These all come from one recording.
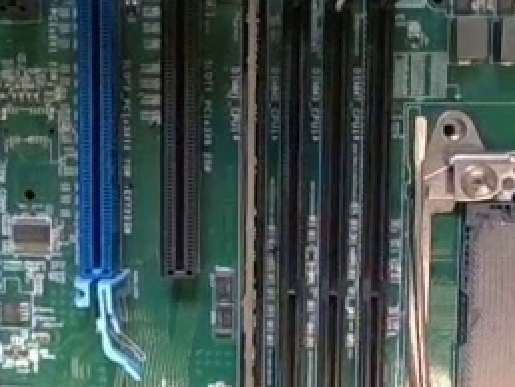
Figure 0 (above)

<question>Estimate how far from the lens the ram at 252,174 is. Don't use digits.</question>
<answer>Twenty centimetres.</answer>
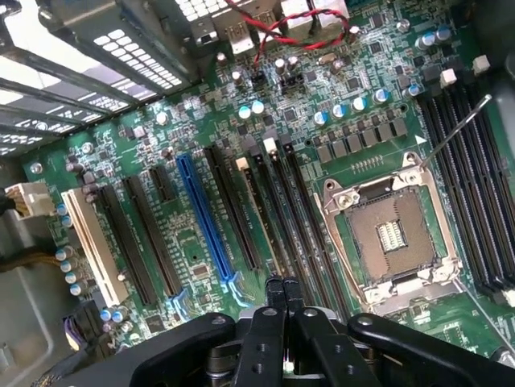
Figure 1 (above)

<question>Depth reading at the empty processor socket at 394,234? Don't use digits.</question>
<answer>Twenty-two centimetres.</answer>
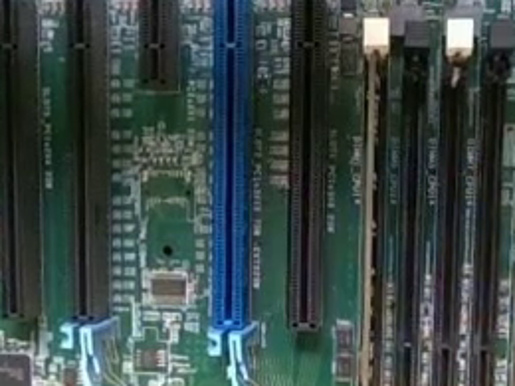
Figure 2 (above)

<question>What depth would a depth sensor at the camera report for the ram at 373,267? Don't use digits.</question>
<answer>Twenty-one centimetres.</answer>
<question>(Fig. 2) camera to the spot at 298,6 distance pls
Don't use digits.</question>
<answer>Twenty-one centimetres.</answer>
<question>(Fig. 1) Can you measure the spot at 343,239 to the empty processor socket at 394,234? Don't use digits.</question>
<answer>Three centimetres.</answer>
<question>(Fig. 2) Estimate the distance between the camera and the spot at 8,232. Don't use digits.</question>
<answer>Twenty-two centimetres.</answer>
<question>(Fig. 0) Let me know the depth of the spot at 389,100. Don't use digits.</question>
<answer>Twenty centimetres.</answer>
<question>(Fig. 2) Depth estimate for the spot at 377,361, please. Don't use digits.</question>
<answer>Twenty-one centimetres.</answer>
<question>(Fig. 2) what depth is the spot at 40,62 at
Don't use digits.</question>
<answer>Twenty-three centimetres.</answer>
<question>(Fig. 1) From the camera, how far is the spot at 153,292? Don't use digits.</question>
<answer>Twenty-three centimetres.</answer>
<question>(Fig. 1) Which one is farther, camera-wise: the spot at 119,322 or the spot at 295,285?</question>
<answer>The spot at 119,322.</answer>
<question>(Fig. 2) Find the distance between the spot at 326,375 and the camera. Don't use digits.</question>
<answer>Twenty-one centimetres.</answer>
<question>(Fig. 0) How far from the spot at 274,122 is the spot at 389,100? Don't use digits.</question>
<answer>Three centimetres.</answer>
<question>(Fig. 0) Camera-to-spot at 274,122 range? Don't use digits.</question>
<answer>Twenty centimetres.</answer>
